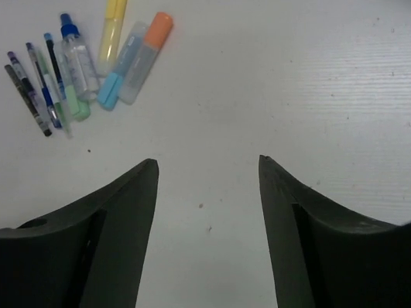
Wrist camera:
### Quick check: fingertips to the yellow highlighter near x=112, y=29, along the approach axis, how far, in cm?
approximately 27.0 cm

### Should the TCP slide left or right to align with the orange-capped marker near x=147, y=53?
left

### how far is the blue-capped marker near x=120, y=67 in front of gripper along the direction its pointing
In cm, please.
approximately 22.2 cm

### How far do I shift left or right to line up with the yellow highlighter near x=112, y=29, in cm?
left 13.3 cm

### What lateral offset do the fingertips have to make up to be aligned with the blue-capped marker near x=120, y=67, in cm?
left 11.7 cm

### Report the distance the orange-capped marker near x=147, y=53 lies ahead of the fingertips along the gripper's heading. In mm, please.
approximately 238 mm

